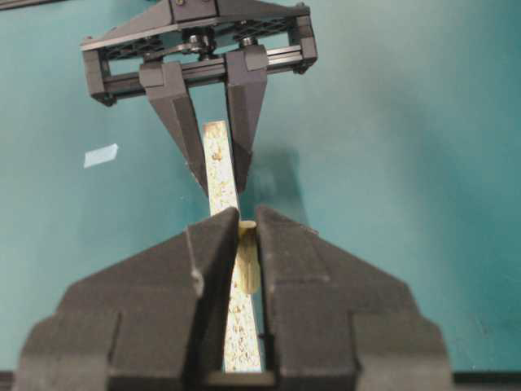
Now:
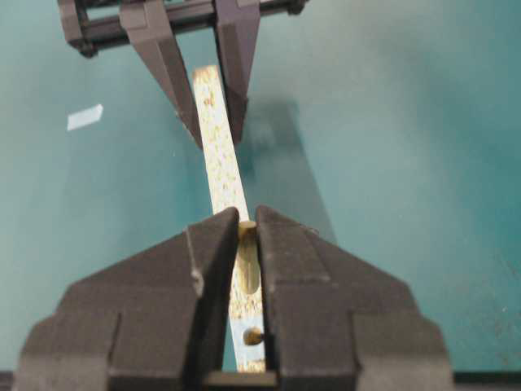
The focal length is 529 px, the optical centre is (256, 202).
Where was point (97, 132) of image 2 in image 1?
[111, 172]
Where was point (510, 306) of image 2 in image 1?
[480, 362]
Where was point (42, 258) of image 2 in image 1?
[55, 291]
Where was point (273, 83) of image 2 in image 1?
[277, 135]
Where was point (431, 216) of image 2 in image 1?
[414, 272]
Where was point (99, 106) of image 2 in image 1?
[115, 145]
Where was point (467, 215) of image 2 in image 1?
[447, 273]
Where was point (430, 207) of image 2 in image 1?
[414, 263]
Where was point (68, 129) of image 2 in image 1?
[85, 166]
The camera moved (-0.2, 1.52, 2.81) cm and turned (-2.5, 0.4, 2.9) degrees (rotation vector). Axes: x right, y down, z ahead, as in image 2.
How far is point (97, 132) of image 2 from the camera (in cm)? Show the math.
In image 1: (111, 172)
Lens distortion: small
Corrected for the turn = (111, 172) rotated by (2.5, -0.4, -2.9) degrees = (105, 156)
Parallax in y = 156 − 132 = 24 px
Pixels from centre = 156 − 202 = -46 px
Depth = (focal length × move down − pixels from centre × move ahead) ÷ parallax = (529 × 1.52 − (-46) × 2.81) ÷ 24 = (804.08 − (-129.26)) ÷ 24 = 933.34 ÷ 24 = 38.9 cm
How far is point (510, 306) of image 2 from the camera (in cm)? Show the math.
In image 1: (480, 362)
Lens distortion: small
Corrected for the turn = (480, 362) rotated by (2.5, -0.4, -2.9) degrees = (480, 325)
Parallax in x = 480 − 510 = -30 px
Pixels from centre = 480 − 256 = 224 px
Depth = (focal length × move right − pixels from centre × move ahead) ÷ parallax = (529 × (-0.2) − 224 × 2.81) ÷ (-30) = (-105.8 − 629.44) ÷ (-30) = -735.24 ÷ (-30) = 24.5 cm
